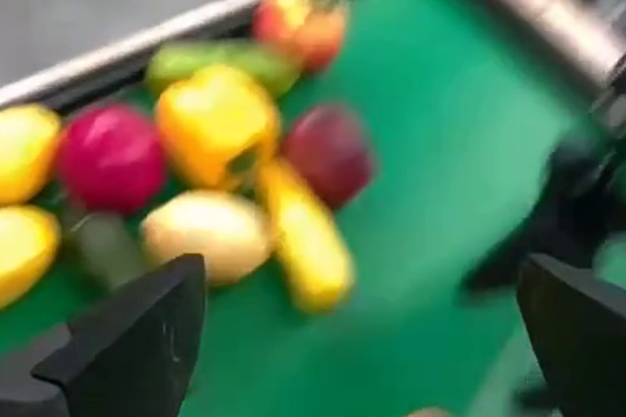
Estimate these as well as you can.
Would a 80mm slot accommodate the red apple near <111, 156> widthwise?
Yes

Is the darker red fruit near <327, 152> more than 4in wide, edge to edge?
No

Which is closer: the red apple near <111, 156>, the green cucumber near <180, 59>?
The red apple

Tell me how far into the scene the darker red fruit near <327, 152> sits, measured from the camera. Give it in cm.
About 39.0cm

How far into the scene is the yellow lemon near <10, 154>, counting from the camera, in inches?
About 12.5in

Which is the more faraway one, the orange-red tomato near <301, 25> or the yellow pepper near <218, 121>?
The orange-red tomato

